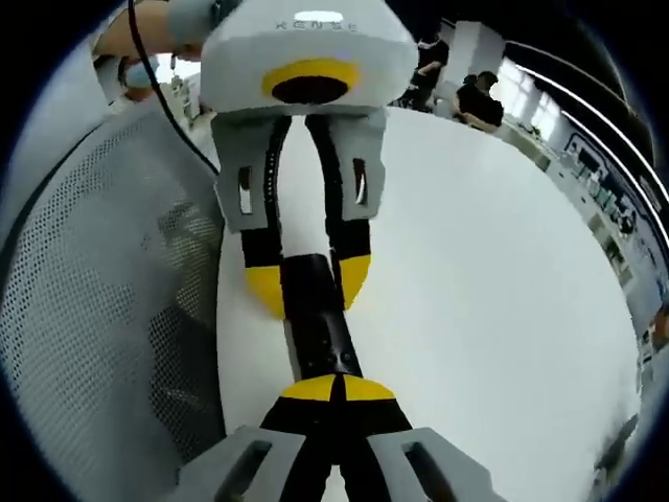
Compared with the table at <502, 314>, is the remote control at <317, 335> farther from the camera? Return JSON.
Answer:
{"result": false}
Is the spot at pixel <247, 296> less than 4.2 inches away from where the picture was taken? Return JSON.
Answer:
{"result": false}
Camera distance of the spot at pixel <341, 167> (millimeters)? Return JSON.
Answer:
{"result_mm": 115}
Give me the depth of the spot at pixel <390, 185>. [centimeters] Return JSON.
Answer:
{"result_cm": 27.4}
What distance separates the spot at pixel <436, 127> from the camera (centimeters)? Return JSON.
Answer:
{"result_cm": 51.8}
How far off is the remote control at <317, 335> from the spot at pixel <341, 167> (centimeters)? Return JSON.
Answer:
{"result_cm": 11.0}
